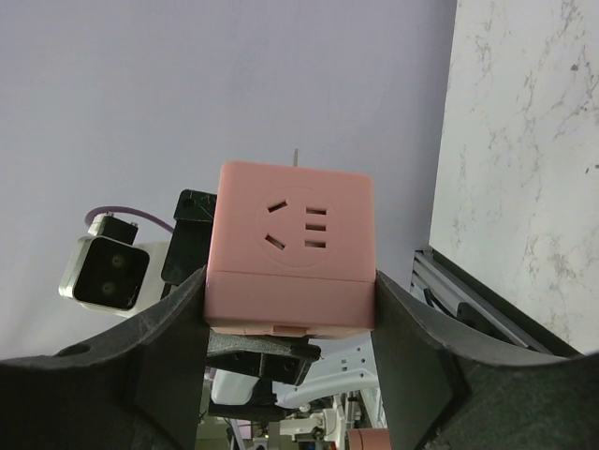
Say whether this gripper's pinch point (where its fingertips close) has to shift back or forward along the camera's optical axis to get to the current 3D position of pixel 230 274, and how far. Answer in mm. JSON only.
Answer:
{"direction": "back", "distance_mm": 20}

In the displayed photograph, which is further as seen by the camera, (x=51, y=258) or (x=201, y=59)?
(x=51, y=258)

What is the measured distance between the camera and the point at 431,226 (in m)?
0.715

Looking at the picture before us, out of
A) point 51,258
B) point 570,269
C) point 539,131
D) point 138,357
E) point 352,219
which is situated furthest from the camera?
point 51,258

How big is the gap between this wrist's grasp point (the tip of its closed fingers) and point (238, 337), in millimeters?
50

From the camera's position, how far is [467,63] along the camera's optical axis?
0.586 metres

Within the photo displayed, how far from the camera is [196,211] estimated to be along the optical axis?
0.233 metres

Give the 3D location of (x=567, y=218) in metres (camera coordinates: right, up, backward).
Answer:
(0.285, 0.007, -0.383)

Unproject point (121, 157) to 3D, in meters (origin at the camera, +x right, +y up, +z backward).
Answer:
(-0.342, 0.133, -0.704)

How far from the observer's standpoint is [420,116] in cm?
72.1

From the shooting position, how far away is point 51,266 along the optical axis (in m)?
0.751

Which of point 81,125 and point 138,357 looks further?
point 81,125

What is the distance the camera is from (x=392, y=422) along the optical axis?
0.370 ft

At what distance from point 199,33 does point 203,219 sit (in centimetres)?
56.2

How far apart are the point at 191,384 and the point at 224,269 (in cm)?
3.8

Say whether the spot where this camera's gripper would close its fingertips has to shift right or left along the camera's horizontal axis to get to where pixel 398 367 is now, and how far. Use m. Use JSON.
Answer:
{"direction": "right", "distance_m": 0.031}

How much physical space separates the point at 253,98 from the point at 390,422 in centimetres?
66.3

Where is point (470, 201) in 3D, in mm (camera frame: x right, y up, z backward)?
(273, 39, -576)

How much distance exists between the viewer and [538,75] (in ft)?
1.400

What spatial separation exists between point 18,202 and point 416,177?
80.0 centimetres

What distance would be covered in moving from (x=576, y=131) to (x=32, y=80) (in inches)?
32.99

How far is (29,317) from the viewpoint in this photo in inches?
30.59

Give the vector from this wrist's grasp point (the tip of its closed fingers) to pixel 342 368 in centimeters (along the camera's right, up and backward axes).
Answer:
(6.2, -17.4, -34.9)

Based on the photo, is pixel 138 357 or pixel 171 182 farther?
pixel 171 182

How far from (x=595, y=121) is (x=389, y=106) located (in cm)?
40.0

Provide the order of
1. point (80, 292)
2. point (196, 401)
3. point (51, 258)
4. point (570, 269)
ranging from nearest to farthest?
point (196, 401) < point (80, 292) < point (570, 269) < point (51, 258)

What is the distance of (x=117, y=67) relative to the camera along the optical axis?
2.173ft
